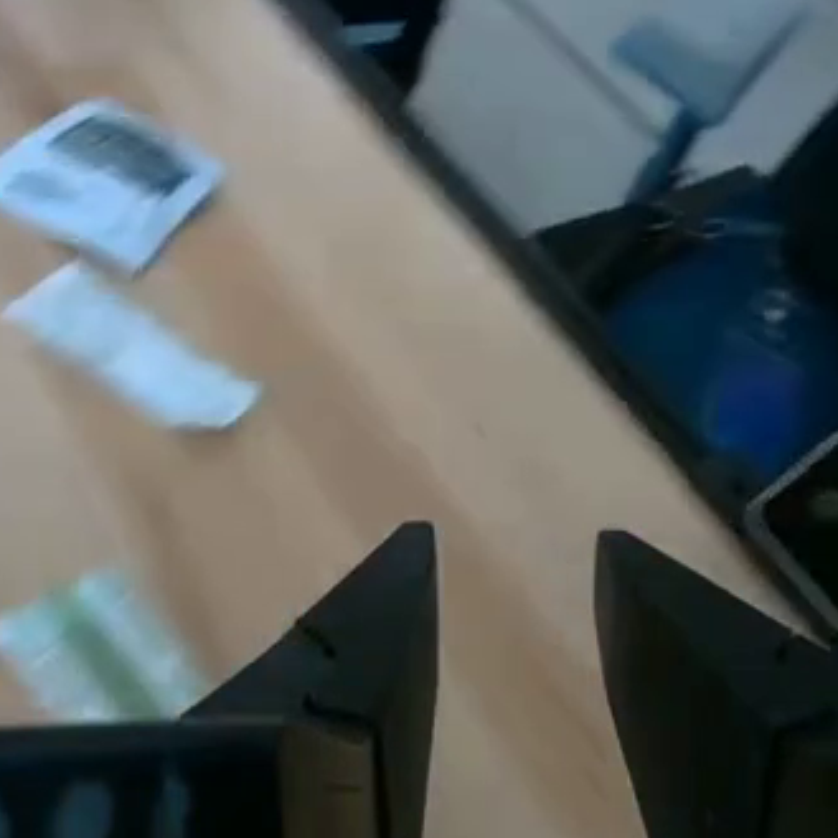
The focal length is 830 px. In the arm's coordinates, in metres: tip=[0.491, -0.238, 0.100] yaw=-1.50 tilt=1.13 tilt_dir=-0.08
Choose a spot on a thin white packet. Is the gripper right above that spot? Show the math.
Thin white packet: pixel (79, 321)
Where the gripper would land: (389, 766)
Offset right in the picture ≈ -0.086 m
Offset up in the picture ≈ 0.092 m
Picture right, in the arm's axes = (cos(yaw), sin(yaw)) = (cos(-1.50), sin(-1.50)) = (0.071, -0.997)
Picture up, in the arm's axes = (-sin(yaw), cos(yaw)) = (0.997, 0.071)
Move = offset right · picture right + offset up · picture up = -0.086 · (0.071, -0.997) + 0.092 · (0.997, 0.071) = (0.086, 0.092) m
Goal = tip + move = (0.491, -0.238) + (0.086, 0.092) = (0.577, -0.146) m
Length of the move = √(0.086² + 0.092²) = 0.126 m
Lined up (within 0.02 m)? 0.126 ≥ 0.02, so no
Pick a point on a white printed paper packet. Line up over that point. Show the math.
White printed paper packet: pixel (102, 179)
Where the gripper would land: (389, 766)
Offset right in the picture ≈ -0.095 m
Offset up in the picture ≈ 0.143 m
Picture right, in the arm's axes = (cos(yaw), sin(yaw)) = (cos(-1.50), sin(-1.50)) = (0.071, -0.997)
Picture up, in the arm's axes = (-sin(yaw), cos(yaw)) = (0.997, 0.071)
Move = offset right · picture right + offset up · picture up = -0.095 · (0.071, -0.997) + 0.143 · (0.997, 0.071) = (0.136, 0.105) m
Goal = tip + move = (0.491, -0.238) + (0.136, 0.105) = (0.627, -0.133) m
Length of the move = √(0.136² + 0.105²) = 0.172 m
Lined up before the move (within 0.02 m)? 0.172 ≥ 0.02, so no
